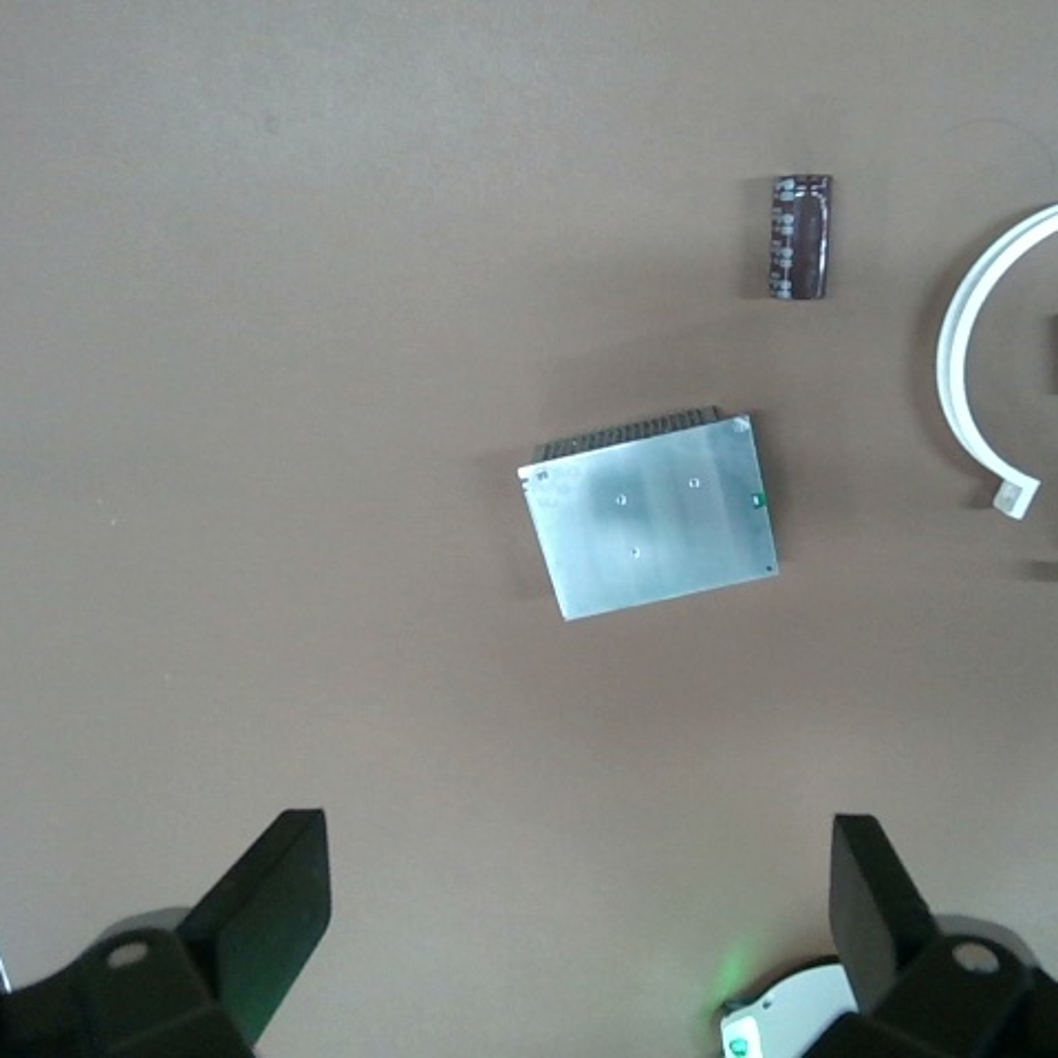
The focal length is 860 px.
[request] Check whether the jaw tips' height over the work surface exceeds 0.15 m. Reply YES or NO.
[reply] YES.
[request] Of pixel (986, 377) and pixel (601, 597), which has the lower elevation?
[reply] pixel (986, 377)
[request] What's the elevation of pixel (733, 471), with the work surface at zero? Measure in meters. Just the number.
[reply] 0.038
